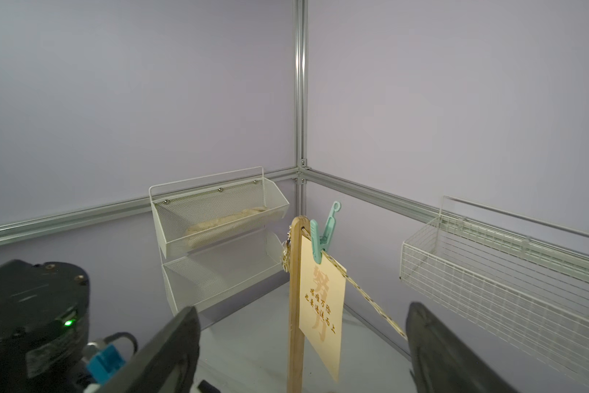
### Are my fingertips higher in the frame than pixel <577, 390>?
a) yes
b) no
a) yes

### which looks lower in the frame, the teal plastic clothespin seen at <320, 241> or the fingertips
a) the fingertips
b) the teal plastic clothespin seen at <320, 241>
a) the fingertips

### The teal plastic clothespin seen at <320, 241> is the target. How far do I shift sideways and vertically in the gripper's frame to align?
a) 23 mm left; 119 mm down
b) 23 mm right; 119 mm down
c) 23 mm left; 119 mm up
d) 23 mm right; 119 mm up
b) 23 mm right; 119 mm down

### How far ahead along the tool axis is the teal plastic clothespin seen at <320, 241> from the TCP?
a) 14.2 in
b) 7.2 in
b) 7.2 in

